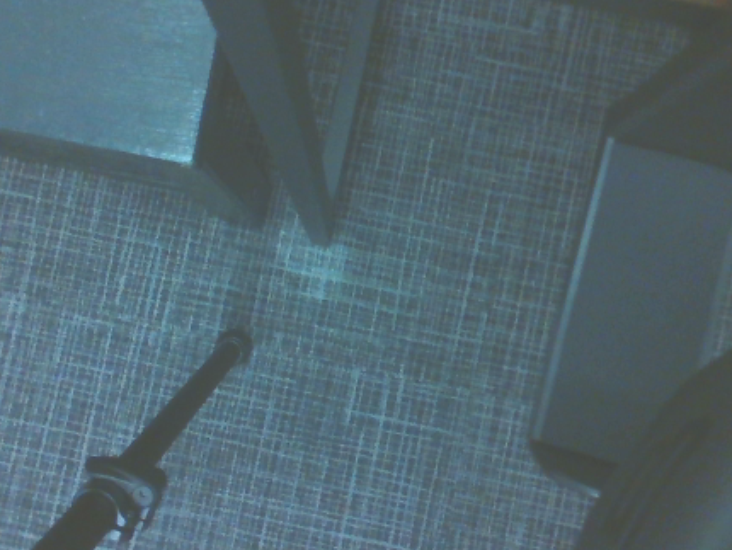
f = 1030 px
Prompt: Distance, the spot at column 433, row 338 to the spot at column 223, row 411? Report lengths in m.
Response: around 0.206 m

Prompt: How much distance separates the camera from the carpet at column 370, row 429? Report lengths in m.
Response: around 0.954 m

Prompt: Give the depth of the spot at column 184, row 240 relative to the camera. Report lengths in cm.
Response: around 97.3 cm

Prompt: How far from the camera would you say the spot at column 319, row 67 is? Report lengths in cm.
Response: around 99.4 cm

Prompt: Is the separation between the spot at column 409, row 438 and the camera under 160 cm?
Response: yes

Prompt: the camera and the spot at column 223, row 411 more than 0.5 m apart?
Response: yes

